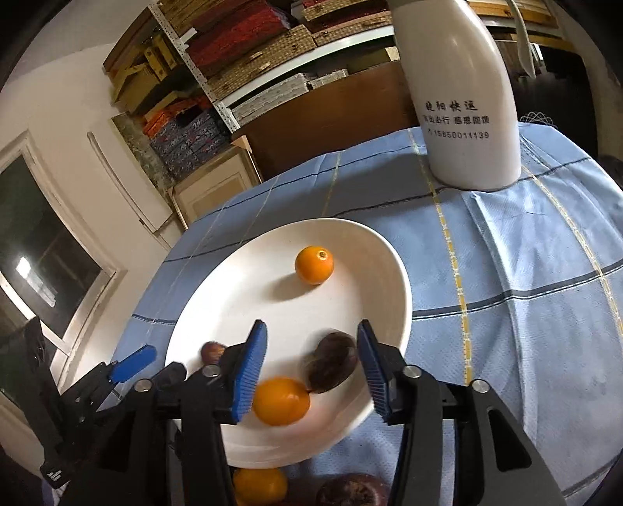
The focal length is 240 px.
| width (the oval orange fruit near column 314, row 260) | 36 mm. |
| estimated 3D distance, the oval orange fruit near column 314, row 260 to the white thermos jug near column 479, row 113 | 231 mm. |
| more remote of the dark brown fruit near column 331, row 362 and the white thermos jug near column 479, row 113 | The white thermos jug. |
